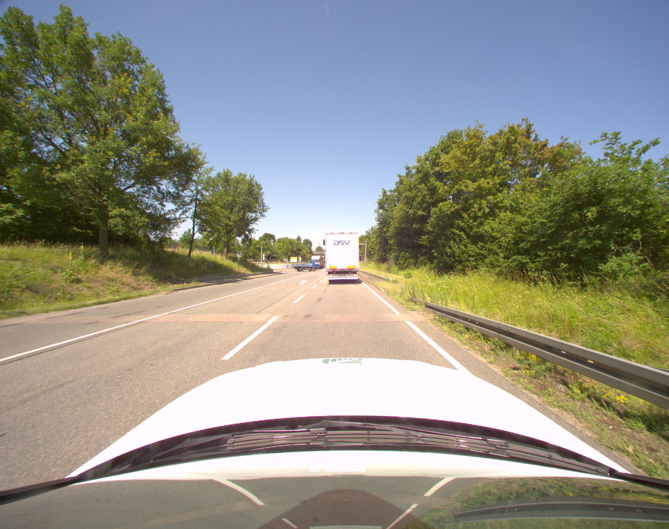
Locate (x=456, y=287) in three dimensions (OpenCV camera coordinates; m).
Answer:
(5.49, 1.11, 11.73)

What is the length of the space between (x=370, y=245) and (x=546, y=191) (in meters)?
47.5

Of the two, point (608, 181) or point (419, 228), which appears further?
point (419, 228)

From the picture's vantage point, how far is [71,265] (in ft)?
46.5

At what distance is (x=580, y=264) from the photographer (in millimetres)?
7616

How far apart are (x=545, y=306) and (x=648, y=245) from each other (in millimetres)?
3373

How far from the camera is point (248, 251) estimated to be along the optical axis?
7447 cm

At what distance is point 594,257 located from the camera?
23.7 feet

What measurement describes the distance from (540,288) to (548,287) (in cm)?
25

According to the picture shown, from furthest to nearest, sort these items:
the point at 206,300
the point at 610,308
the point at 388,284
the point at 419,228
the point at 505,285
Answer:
the point at 419,228
the point at 388,284
the point at 206,300
the point at 505,285
the point at 610,308

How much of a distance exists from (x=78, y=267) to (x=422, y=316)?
731 inches

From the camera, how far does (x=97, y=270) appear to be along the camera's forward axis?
48.2ft

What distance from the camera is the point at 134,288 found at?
16.0 meters

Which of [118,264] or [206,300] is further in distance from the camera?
[118,264]

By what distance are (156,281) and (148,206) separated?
5141mm

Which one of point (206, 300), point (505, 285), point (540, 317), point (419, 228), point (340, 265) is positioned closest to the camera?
point (540, 317)

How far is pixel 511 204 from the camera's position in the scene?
1301cm

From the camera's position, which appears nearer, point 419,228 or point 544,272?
point 544,272

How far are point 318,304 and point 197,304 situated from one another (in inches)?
186

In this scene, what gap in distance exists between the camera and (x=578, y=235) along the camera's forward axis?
7.71 meters

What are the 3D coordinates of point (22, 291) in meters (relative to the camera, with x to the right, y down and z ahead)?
(-13.43, 1.19, 10.63)

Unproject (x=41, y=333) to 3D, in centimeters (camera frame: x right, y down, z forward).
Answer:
(-672, 157, 565)

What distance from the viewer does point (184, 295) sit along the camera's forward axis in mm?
13264
